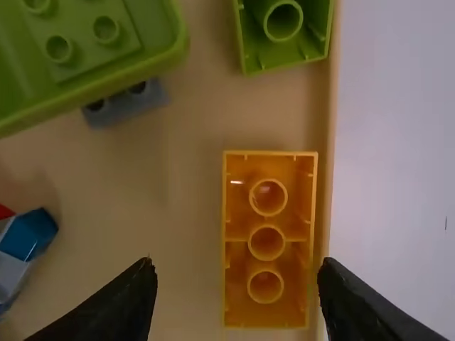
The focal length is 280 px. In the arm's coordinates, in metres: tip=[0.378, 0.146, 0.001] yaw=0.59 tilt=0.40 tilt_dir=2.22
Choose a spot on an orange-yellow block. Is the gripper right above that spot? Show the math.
Orange-yellow block: at (266, 238)
Where the gripper would land: (235, 268)
Gap right in the image ≈ 0.012 m
Gap up in the image ≈ 0.011 m
Image right, in the arm's axes = (cos(yaw), sin(yaw)) = (cos(0.59), sin(0.59)) = (0.831, 0.556)
Image up, in the arm's axes = (-sin(yaw), cos(yaw)) = (-0.556, 0.831)
Move = gap right × image right + gap up × image up = 0.012 × (0.831, 0.556) + 0.011 × (-0.556, 0.831) = (0.004, 0.016) m
Goal = tip + move = (0.378, 0.146) + (0.004, 0.016) = (0.382, 0.162) m
Length of the move = √(0.004² + 0.016²) = 0.016 m
Lined up (within 0.02 m)? 0.016 < 0.02, so yes
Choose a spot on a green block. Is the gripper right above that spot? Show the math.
Green block: at (286, 36)
Where the gripper would land: (235, 268)
Gap right in the image ≈ 0.018 m
Gap up in the image ≈ 0.082 m
Image right, in the arm's axes = (cos(yaw), sin(yaw)) = (cos(0.59), sin(0.59)) = (0.831, 0.556)
Image up, in the arm's axes = (-sin(yaw), cos(yaw)) = (-0.556, 0.831)
Move = gap right × image right + gap up × image up = 0.018 × (0.831, 0.556) + 0.082 × (-0.556, 0.831) = (-0.031, 0.078) m
Goal = tip + move = (0.378, 0.146) + (-0.031, 0.078) = (0.347, 0.224) m
Length of the move = √((-0.031)² + 0.078²) = 0.084 m
Lined up (within 0.02 m)? 0.084 ≥ 0.02, so no
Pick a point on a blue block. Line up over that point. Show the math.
Blue block: at (30, 233)
Where the gripper would land: (235, 268)
Gap right in the image ≈ -0.077 m
Gap up in the image ≈ 0.012 m
Image right, in the arm's axes = (cos(yaw), sin(yaw)) = (cos(0.59), sin(0.59)) = (0.831, 0.556)
Image up, in the arm's axes = (-sin(yaw), cos(yaw)) = (-0.556, 0.831)
Move = gap right × image right + gap up × image up = -0.077 × (0.831, 0.556) + 0.012 × (-0.556, 0.831) = (-0.071, -0.033) m
Goal = tip + move = (0.378, 0.146) + (-0.071, -0.033) = (0.307, 0.113) m
Length of the move = √((-0.071)² + (-0.033)²) = 0.078 m
Lined up to begin with (within 0.02 m)? 0.078 ≥ 0.02, so no
